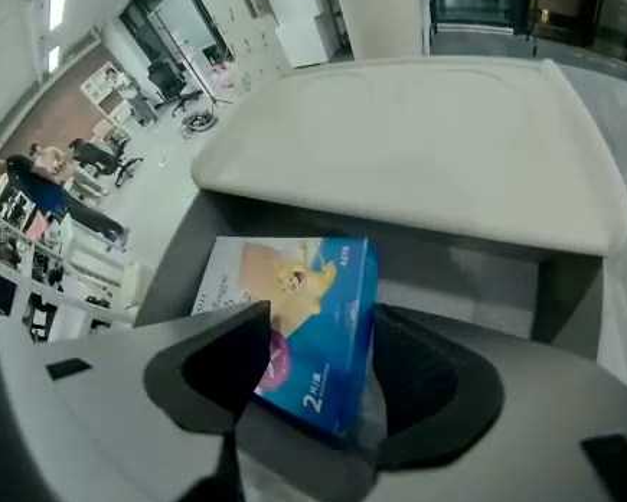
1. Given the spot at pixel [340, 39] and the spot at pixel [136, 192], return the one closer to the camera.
the spot at pixel [340, 39]
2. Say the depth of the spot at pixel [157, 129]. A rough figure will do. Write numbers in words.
three hundred forty-one centimetres
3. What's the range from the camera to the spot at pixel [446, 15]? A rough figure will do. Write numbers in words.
one hundred eighteen centimetres
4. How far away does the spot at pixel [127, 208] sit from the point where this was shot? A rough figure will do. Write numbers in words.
two hundred fifty-seven centimetres
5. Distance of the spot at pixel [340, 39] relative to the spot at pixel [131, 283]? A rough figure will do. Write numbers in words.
two hundred ninety centimetres
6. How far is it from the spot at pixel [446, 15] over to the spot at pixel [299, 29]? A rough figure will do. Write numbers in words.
one hundred fifty-nine centimetres
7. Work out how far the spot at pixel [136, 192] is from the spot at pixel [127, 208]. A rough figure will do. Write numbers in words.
twenty-seven centimetres
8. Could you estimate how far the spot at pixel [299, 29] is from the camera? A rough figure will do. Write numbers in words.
one hundred forty-three centimetres
